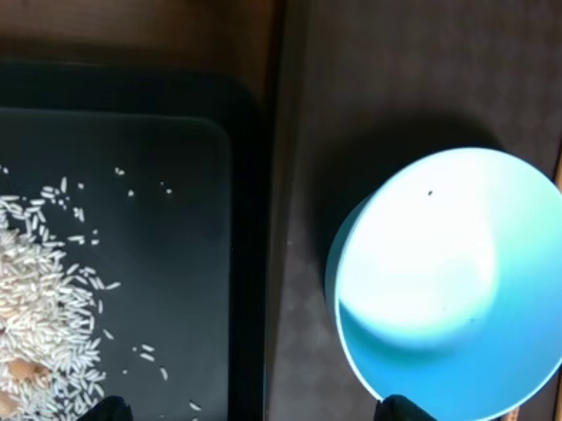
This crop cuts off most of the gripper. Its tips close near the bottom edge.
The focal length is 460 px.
Relative to the gripper, where exactly is the brown serving tray located at (420,77): left/right, above/below, ahead/behind?
Answer: right 8.5 cm, then up 5.1 cm, then forward 17.7 cm
How far are you from the bowl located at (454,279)? Measure from the fingertips.
Answer: 18.5 cm
From where the fingers are now, what move reaches the black tray located at (81,120)? Give all three directions.
Answer: left 7.4 cm, then up 3.7 cm, then forward 13.7 cm
